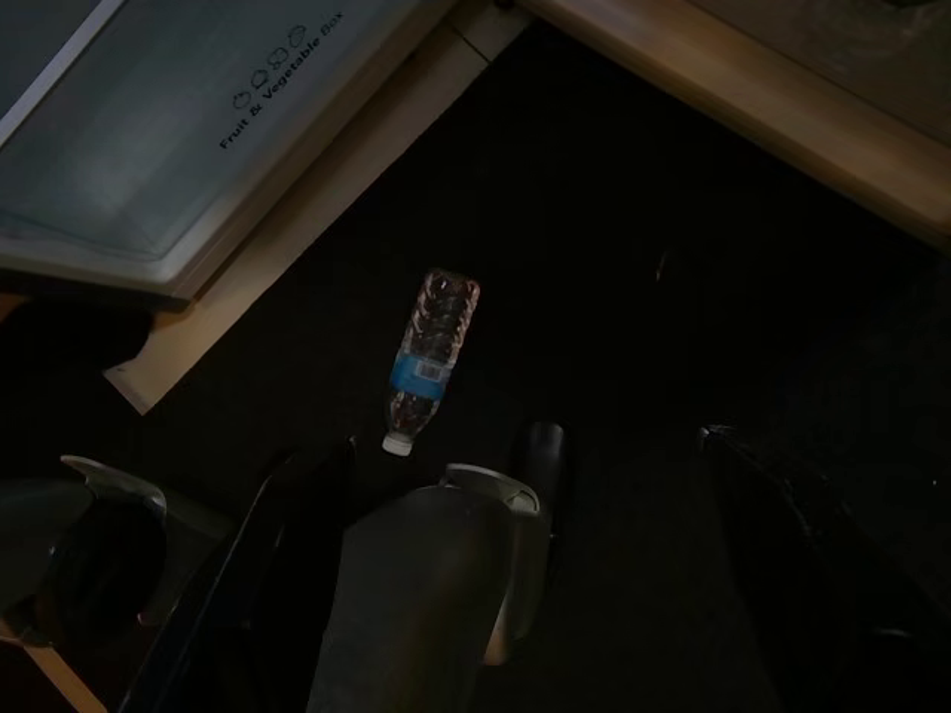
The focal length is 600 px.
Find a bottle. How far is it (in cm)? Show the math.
Pixel: (428, 358)
Opposite edges: (393, 453), (456, 273)
Span in pixels = sqrt((456 - 393)^2 + (453 - 273)^2) = 191 px
Real span: about 20.2 cm
Depth = focal length * real span / span in pixels = 600 * 20.2 / 191 = 63.5 cm
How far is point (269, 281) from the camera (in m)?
0.684
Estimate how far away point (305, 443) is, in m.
0.673
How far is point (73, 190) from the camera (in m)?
0.484
